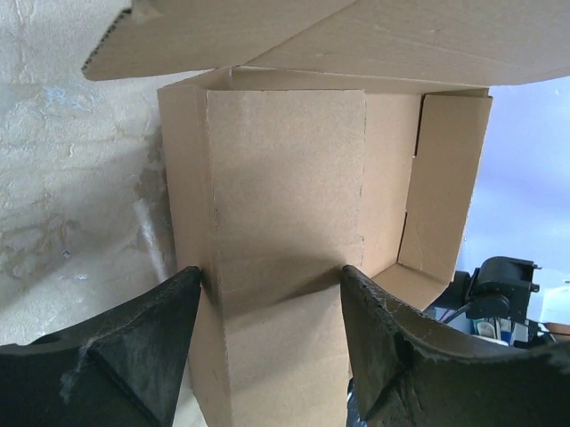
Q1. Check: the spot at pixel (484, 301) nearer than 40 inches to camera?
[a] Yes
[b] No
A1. [a]

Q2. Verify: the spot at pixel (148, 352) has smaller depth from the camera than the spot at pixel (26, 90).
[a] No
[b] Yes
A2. [b]

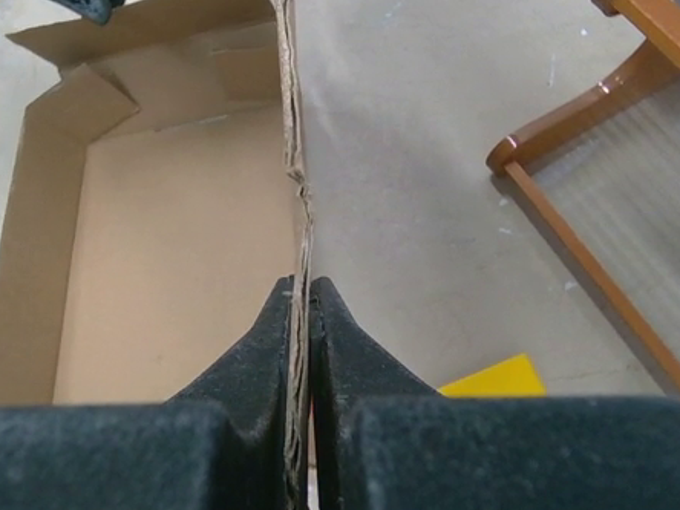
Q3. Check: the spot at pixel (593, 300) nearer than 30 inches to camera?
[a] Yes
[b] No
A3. [a]

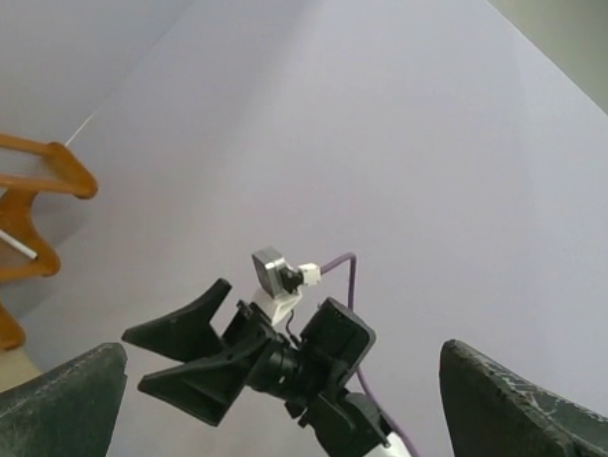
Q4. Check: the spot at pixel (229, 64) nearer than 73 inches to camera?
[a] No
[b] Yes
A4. [b]

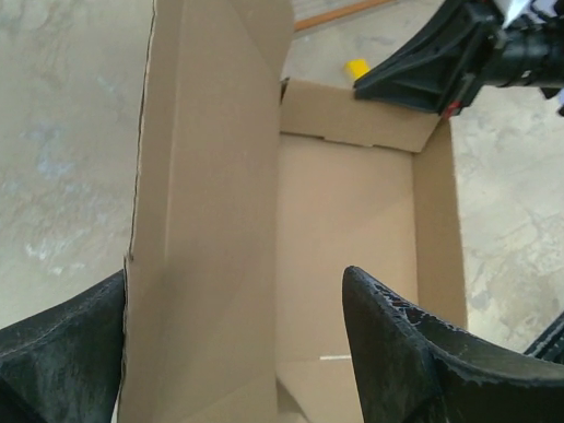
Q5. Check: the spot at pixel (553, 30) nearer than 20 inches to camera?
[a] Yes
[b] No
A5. [a]

